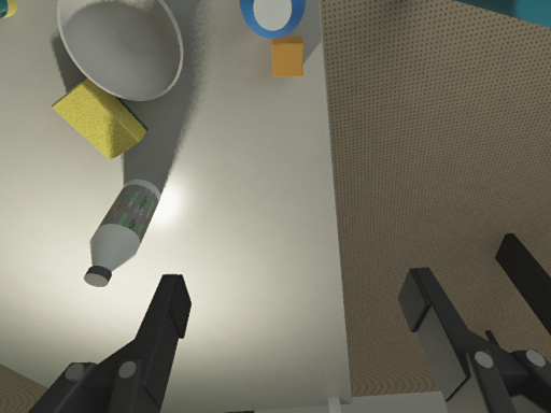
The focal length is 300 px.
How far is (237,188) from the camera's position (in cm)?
52.1

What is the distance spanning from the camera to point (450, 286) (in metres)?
2.219

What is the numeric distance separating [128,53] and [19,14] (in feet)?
0.404

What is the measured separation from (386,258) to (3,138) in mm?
1988

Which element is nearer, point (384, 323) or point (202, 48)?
point (202, 48)

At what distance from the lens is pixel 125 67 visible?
14.91 inches

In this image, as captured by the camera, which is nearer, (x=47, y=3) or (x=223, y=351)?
(x=47, y=3)

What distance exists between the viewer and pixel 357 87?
4.154ft

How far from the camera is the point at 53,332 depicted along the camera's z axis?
0.857 meters

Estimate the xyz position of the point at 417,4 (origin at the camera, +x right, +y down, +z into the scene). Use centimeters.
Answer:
(50.9, -72.6, 107.6)

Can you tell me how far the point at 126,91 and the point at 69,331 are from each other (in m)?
0.804

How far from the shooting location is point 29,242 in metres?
0.609

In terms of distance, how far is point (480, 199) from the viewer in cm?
167.2

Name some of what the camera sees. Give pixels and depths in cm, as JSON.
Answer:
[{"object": "bottle", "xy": [122, 230], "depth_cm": 42.2}, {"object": "sponge", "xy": [101, 118], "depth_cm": 39.4}, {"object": "bowl", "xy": [123, 44], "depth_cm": 36.9}, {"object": "block", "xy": [287, 56], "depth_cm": 34.9}]

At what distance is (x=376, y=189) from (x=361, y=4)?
2.862 feet

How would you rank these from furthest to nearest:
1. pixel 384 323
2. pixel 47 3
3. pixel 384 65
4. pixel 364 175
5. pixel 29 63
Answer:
pixel 384 323
pixel 364 175
pixel 384 65
pixel 29 63
pixel 47 3

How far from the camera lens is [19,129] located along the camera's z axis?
447mm

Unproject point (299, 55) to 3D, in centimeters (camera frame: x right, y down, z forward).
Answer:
(2.8, -17.6, 34.8)
